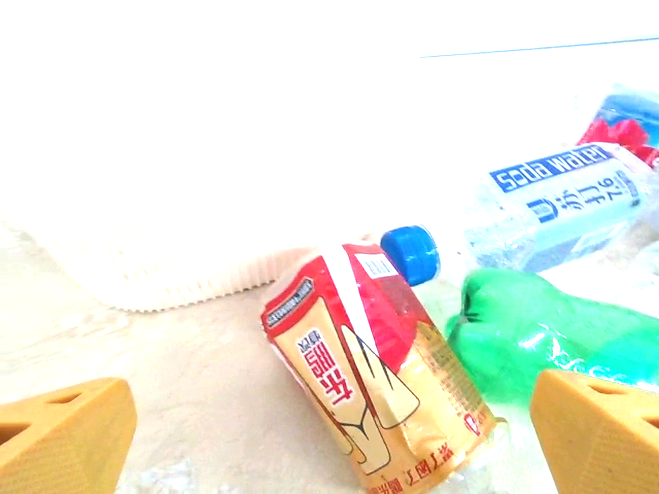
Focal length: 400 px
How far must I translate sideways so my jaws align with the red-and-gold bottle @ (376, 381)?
1.7 centimetres right
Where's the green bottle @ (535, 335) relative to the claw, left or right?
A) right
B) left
A
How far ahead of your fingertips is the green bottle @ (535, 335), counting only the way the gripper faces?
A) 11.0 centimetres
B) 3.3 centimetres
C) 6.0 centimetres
C
